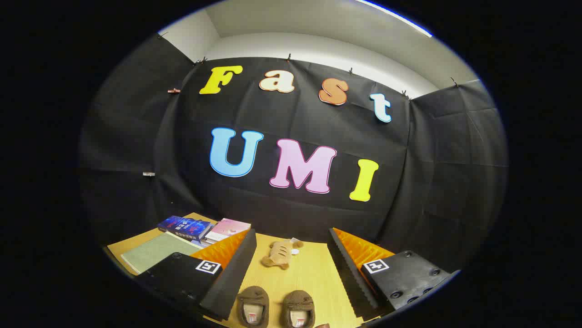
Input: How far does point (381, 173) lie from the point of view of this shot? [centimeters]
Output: Its depth is about 89.6 centimeters.
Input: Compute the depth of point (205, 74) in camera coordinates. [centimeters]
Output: About 84.1 centimeters from the camera.
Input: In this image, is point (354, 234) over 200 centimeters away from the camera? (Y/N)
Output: N
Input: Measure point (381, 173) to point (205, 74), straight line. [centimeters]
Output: Just about 166.7 centimeters.
